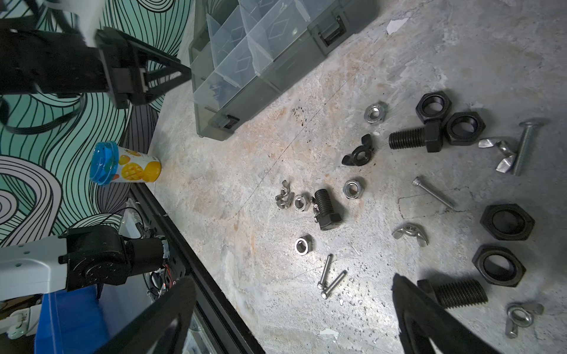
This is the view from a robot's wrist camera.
Is the tool tip left of the black wing nut? Answer: yes
How far is it, along the gripper's heading, from the fingertips to the black wing nut (meters)? Digits only. Answer: 0.131
